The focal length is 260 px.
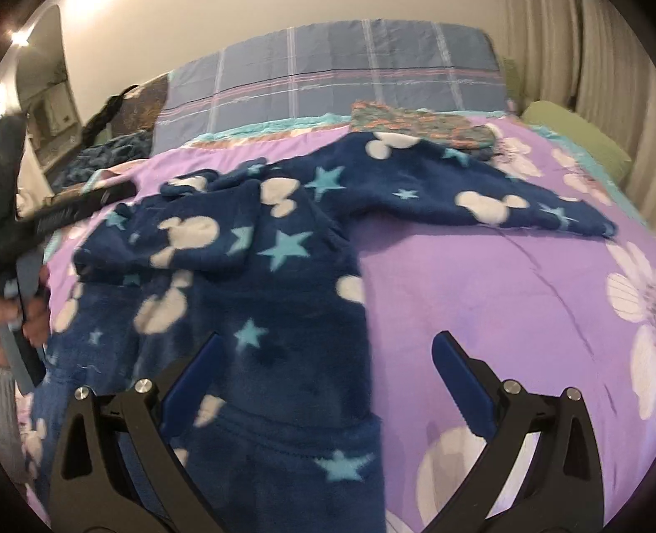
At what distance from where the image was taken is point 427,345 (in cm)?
15.3

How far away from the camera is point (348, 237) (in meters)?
0.224

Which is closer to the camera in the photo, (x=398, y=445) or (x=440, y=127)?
(x=398, y=445)

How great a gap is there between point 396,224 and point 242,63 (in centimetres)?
101.0

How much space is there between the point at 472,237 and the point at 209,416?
25.1 cm

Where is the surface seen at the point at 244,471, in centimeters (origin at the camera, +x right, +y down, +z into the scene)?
(-4.7, 11.6, 10.3)

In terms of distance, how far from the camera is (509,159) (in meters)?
0.427

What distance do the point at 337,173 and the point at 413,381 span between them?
8.91 inches

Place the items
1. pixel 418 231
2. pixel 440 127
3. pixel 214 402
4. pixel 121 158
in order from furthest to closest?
pixel 121 158 > pixel 440 127 > pixel 418 231 > pixel 214 402

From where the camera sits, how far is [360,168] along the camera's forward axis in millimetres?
274

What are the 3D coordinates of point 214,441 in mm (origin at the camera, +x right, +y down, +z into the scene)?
(-69, 107, 117)

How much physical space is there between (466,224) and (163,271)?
0.999ft

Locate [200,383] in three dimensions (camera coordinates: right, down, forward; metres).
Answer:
(-0.049, 0.046, 0.082)

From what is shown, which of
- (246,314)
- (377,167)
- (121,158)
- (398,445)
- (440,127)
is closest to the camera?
(398,445)

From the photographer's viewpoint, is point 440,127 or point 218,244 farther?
point 440,127

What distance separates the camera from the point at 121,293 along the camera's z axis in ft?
0.728

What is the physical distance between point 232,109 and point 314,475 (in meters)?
1.014

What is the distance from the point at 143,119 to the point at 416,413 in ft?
4.702

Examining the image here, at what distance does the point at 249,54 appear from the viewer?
0.728 metres

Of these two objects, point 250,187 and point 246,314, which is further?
point 250,187

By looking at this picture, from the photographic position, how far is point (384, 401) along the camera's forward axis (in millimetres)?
132

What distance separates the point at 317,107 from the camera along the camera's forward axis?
75.9 cm

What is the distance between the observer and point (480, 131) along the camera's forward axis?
28.7 cm
